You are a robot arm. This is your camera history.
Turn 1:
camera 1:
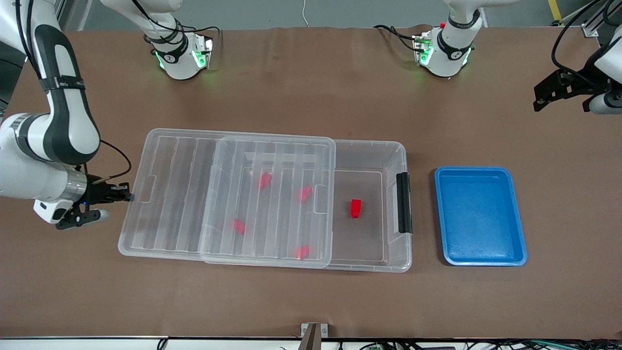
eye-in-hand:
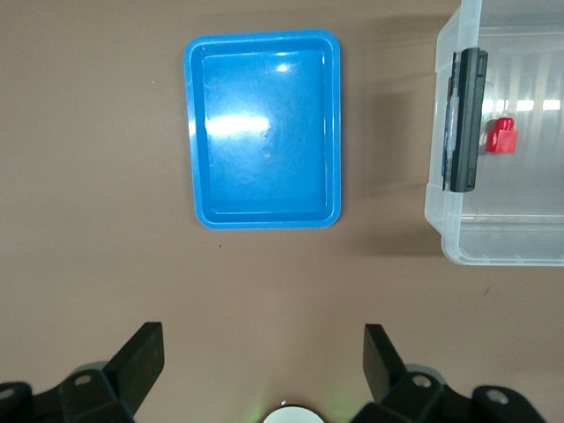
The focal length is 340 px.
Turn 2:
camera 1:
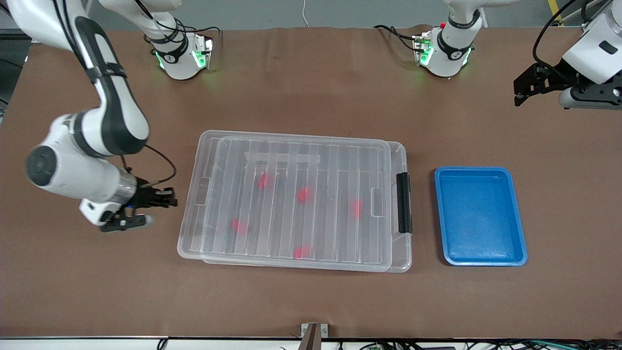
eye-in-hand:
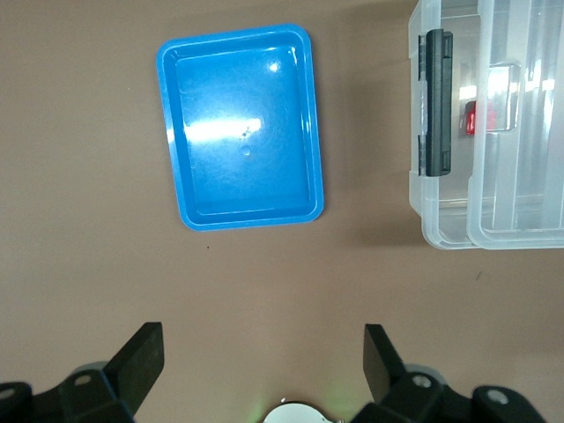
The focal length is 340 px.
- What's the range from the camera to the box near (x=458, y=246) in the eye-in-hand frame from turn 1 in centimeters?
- 46.7 cm
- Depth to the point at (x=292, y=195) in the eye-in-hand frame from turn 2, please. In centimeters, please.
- 63.4 cm
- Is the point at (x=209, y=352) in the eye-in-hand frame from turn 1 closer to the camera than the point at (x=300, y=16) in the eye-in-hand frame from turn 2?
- no
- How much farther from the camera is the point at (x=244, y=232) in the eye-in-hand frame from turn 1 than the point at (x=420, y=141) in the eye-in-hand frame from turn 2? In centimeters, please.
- 20.7 cm
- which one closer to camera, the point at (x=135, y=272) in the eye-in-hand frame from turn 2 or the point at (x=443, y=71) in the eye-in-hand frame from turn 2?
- the point at (x=443, y=71) in the eye-in-hand frame from turn 2
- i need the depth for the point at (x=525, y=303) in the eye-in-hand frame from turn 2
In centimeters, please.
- 65.0 cm
